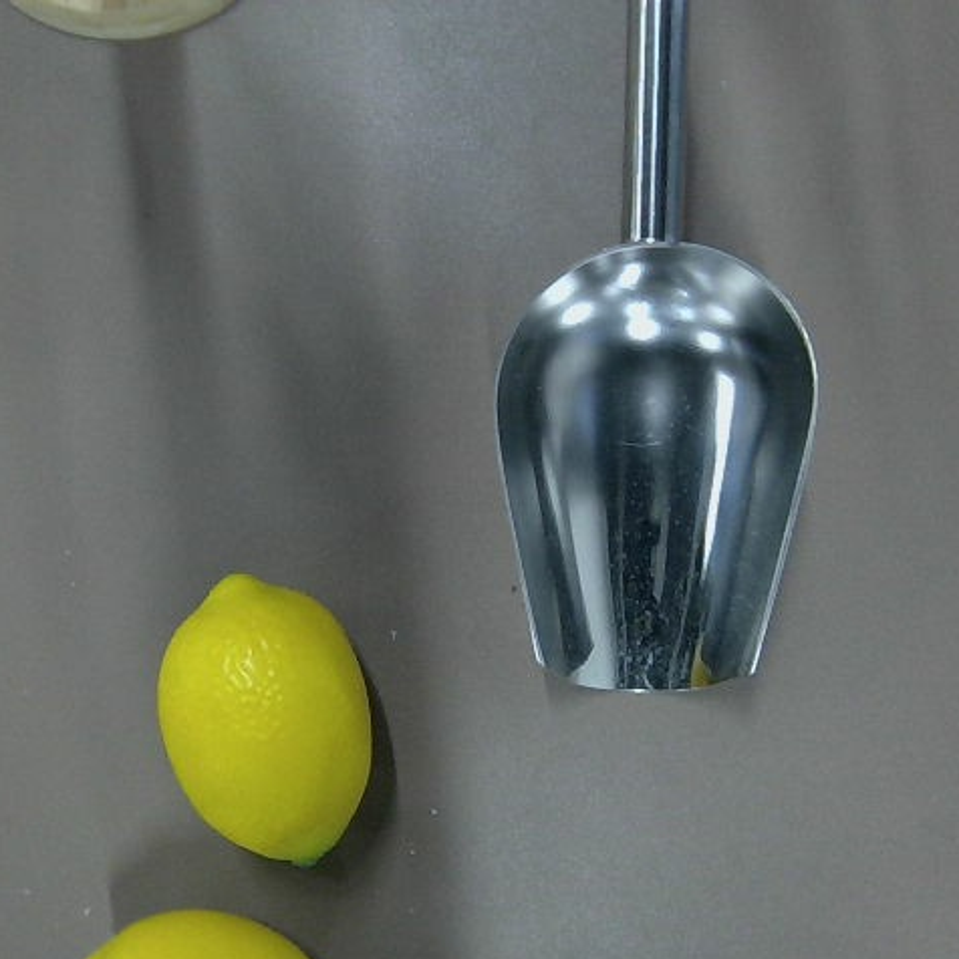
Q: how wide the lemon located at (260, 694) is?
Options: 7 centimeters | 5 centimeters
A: 7 centimeters
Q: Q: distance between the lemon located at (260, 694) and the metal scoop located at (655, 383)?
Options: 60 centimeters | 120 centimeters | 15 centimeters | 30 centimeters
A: 15 centimeters
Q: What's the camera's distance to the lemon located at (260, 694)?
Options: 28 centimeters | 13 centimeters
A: 28 centimeters
